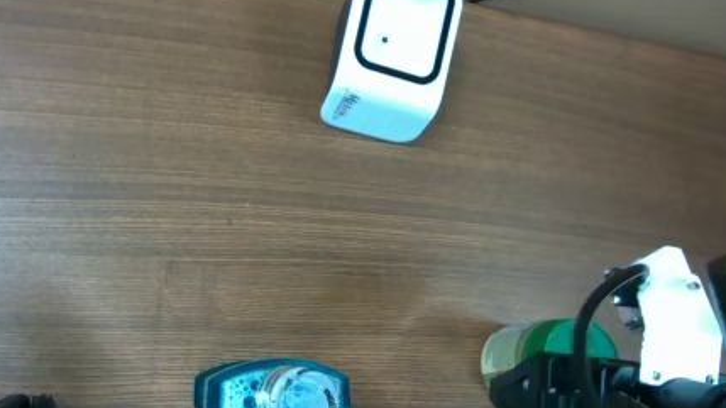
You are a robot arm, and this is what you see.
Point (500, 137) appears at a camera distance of 21.2 in.
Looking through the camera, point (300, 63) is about 19.2 in away.
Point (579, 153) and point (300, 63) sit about 11.4 in from each other.
